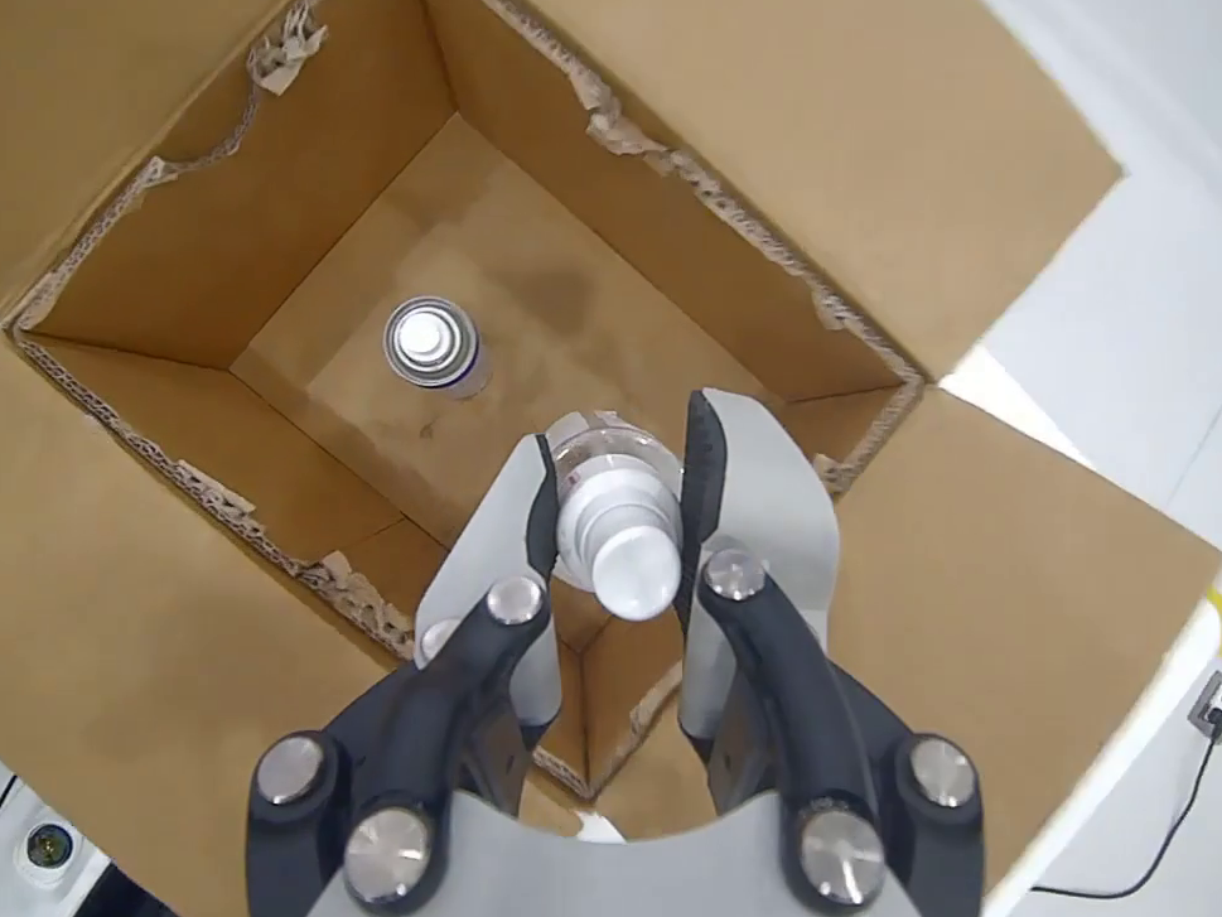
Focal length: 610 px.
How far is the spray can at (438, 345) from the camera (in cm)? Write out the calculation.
Real size ~ 4.3 cm
Edges: (425, 387), (452, 303)
Size in the image = sqrt((452 - 425)**2 + (387 - 303)**2) = 88 px
Depth = focal length * real size / size in the image = 610 * 4.3 / 88 = 29.8 cm
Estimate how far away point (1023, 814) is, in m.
0.215
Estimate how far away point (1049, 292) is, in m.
1.152
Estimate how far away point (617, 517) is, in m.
0.095
